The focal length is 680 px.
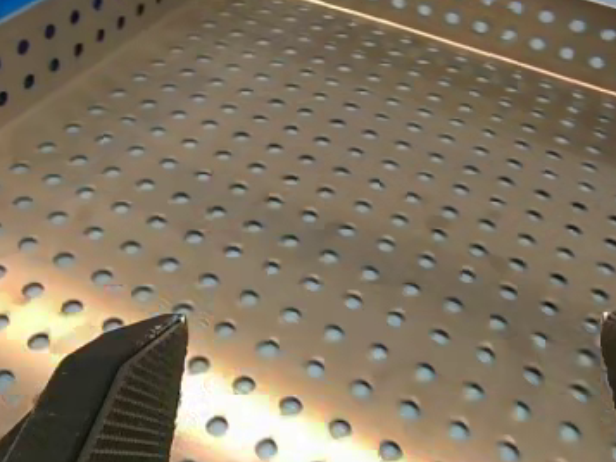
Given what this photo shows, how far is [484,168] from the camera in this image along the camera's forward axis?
0.365 metres

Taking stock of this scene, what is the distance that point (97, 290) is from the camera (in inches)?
11.03

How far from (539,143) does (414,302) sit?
0.494 feet

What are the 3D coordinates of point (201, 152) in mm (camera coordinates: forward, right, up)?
(351, -55, 40)

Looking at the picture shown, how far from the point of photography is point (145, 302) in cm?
27.8

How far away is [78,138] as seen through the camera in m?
0.350

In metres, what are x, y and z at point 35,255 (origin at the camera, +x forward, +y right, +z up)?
(0.291, -0.116, -0.011)

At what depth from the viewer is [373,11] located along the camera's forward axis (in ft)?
1.529

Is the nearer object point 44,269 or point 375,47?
point 44,269

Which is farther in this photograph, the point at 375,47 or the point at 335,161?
the point at 375,47

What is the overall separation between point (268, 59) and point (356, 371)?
9.08 inches

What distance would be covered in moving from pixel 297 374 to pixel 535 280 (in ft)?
0.399

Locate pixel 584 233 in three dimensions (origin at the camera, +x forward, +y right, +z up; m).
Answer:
(0.333, 0.135, -0.001)

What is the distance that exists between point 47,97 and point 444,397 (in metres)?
0.261

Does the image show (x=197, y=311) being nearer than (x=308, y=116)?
Yes

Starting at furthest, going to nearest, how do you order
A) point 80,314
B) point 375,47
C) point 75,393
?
point 375,47 → point 80,314 → point 75,393

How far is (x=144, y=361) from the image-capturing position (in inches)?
3.24

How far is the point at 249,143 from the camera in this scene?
1.183 feet

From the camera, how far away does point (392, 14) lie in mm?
462

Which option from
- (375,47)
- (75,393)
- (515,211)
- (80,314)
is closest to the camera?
(75,393)

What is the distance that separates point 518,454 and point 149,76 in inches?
11.21

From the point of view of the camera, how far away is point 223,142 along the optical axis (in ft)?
1.179

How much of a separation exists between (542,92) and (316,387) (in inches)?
10.43
